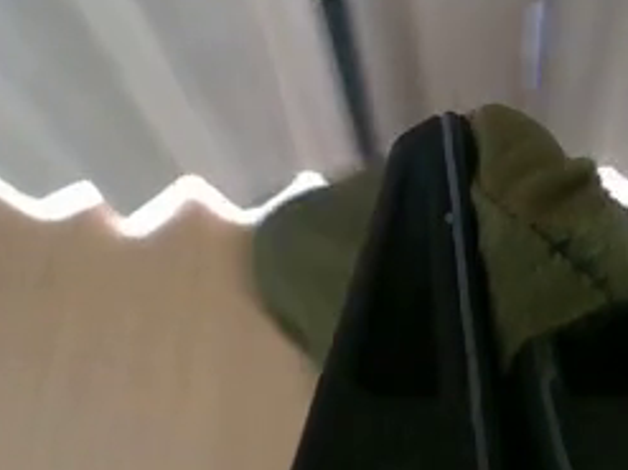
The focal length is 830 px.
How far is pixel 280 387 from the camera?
1216mm

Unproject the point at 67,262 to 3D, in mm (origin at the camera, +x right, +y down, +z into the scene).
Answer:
(-383, 40, 1364)

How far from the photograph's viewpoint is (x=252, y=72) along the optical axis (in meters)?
1.014

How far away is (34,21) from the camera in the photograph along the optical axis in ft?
3.075

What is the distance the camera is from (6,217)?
141.3 cm

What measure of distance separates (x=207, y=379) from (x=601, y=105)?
2.208ft

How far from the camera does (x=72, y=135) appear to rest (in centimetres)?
113.6

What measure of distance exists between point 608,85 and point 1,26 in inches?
27.21

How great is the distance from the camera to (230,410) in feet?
3.997

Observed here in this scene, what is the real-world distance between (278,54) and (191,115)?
146 mm

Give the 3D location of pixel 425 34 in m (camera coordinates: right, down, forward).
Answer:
(0.126, -0.228, 0.920)

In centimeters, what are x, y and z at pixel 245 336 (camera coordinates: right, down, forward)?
(-9.7, 14.7, 125.7)

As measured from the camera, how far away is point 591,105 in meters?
0.982

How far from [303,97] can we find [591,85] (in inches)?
13.91

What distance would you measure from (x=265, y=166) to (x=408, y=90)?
0.290 m

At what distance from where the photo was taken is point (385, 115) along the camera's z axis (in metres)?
1.059

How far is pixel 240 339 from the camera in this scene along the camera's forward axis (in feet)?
4.121

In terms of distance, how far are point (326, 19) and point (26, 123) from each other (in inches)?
25.92
